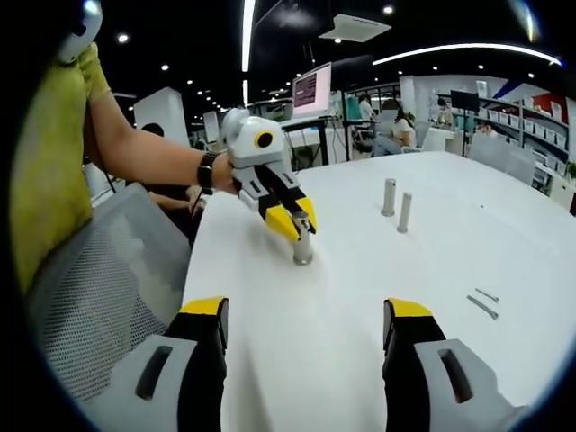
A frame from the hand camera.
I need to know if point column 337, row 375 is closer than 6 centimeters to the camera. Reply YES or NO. NO
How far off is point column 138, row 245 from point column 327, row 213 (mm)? about 323 millimeters
